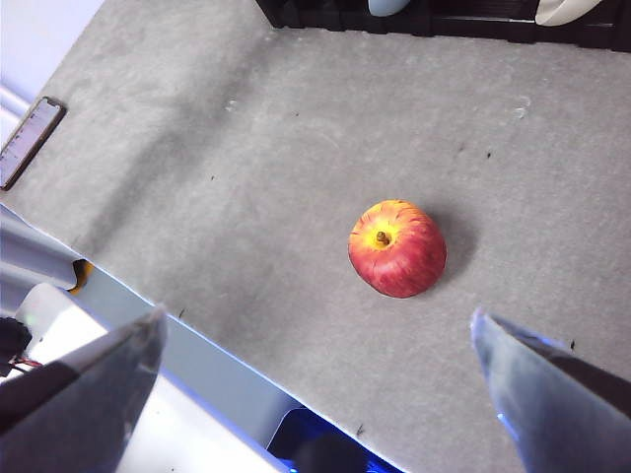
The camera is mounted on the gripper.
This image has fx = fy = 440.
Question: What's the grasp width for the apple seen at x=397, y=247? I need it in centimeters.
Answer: roughly 7.4 centimeters

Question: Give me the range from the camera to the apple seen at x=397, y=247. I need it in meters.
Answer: It's about 0.316 meters away.

